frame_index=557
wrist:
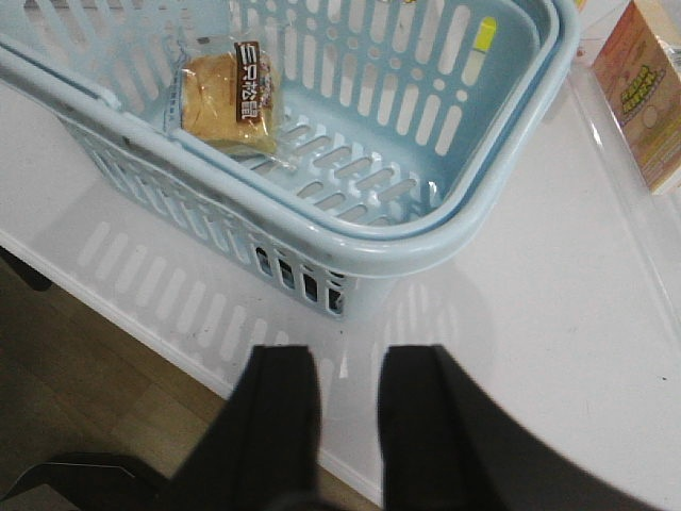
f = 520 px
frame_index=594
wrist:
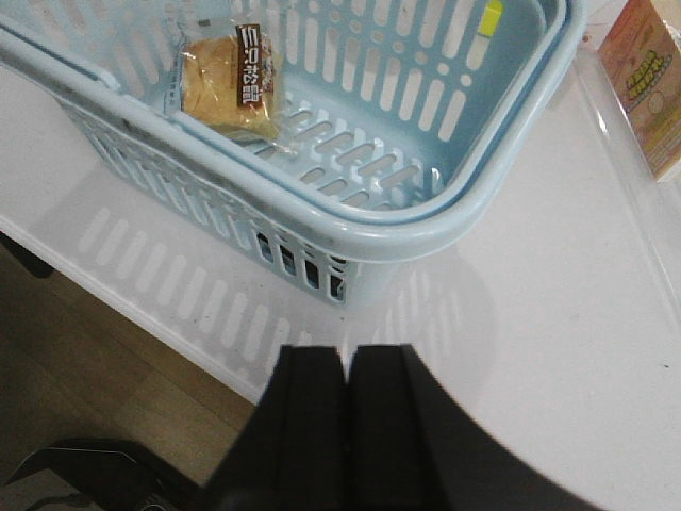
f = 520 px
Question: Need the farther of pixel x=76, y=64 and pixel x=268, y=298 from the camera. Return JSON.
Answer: {"value": "pixel x=268, y=298"}

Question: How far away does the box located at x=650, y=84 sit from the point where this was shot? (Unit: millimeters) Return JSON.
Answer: {"value_mm": 453}

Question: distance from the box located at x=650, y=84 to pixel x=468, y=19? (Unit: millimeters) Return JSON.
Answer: {"value_mm": 210}

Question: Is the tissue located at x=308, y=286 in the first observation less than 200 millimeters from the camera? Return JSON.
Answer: {"value": false}

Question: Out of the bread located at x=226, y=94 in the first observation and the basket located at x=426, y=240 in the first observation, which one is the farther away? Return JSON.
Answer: {"value": "bread"}

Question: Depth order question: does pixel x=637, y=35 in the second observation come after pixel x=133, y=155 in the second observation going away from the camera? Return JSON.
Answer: {"value": true}

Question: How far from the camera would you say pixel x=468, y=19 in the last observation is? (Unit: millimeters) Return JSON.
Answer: {"value_mm": 348}

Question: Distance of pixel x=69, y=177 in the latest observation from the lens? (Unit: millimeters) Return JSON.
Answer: {"value_mm": 436}

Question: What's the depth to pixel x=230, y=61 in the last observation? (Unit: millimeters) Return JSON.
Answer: {"value_mm": 408}

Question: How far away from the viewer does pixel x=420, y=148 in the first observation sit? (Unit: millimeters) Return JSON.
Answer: {"value_mm": 451}

